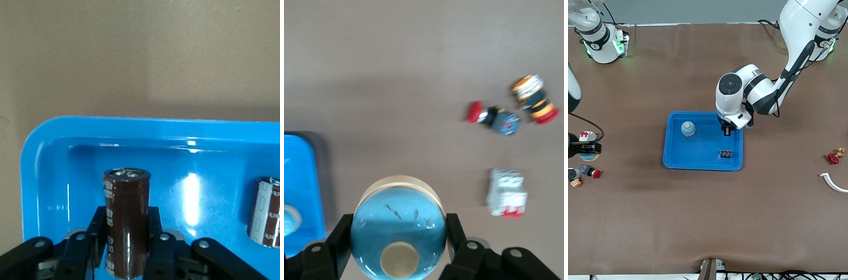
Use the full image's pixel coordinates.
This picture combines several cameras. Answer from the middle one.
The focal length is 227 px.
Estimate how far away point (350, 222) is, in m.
0.14
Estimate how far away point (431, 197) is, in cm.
14.0
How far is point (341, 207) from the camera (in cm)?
45.9
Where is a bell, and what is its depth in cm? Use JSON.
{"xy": [398, 236], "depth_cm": 11.9}
